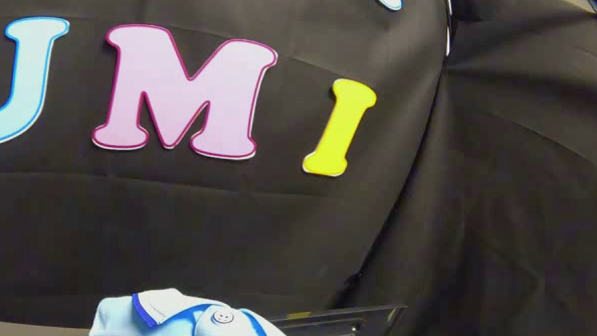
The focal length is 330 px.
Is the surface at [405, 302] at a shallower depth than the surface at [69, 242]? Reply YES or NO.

NO

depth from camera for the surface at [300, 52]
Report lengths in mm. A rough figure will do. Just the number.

762

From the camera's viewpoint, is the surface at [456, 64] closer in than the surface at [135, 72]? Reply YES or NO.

NO

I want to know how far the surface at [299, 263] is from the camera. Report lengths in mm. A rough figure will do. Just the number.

941

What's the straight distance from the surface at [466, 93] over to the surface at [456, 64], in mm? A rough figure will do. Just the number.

124

